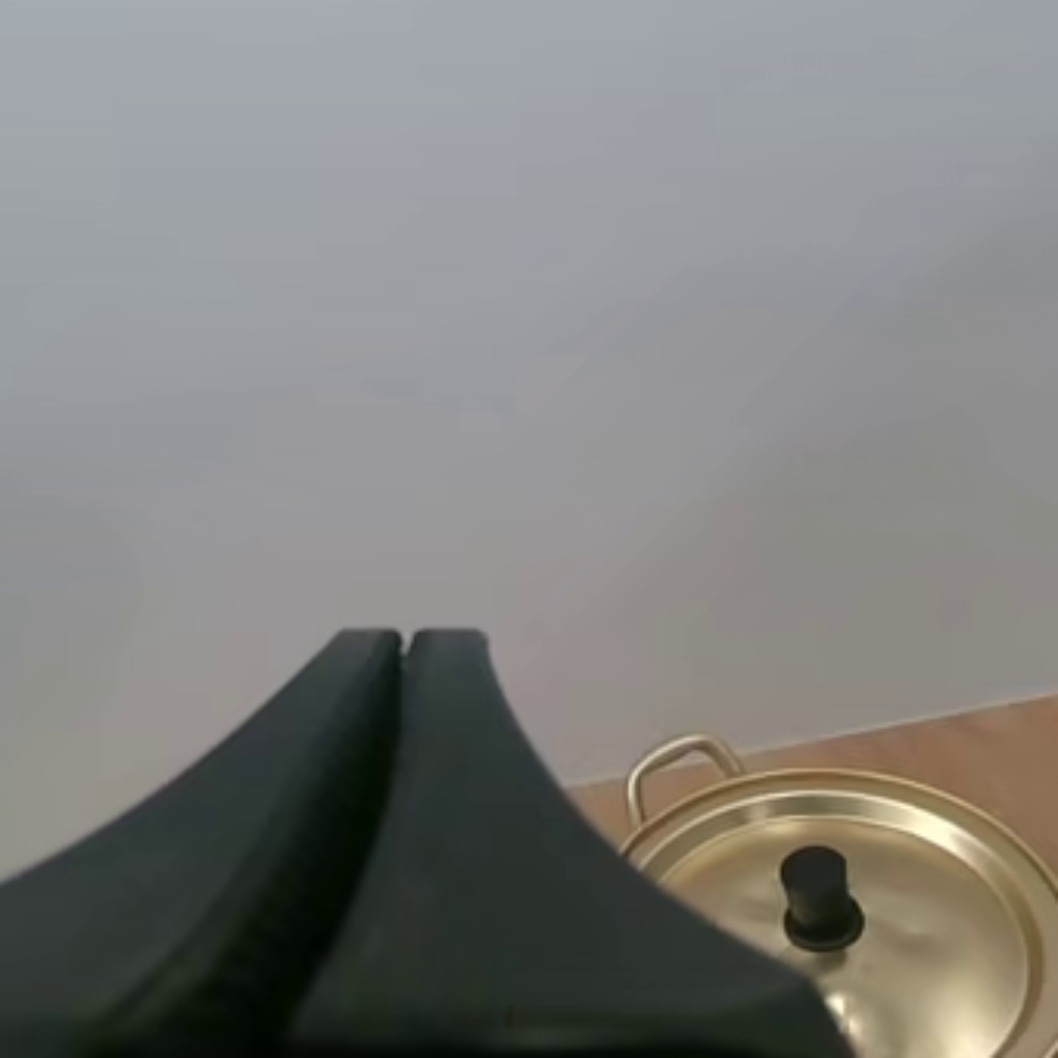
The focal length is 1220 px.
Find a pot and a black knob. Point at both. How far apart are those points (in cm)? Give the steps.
Pot: at (928, 925), depth ≈ 41.0 cm
Black knob: at (823, 919), depth ≈ 40.3 cm
Difference in the image plane ≈ 3.8 cm
Depth difference = 41.0 − 40.3 = 0.7 cm
Straight-line distance = √(difference in the image plane² + depth difference²) = √(3.8² + 0.7²) = 3.9 cm
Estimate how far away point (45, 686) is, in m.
0.60
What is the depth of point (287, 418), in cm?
56.0
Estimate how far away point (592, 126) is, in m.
0.52
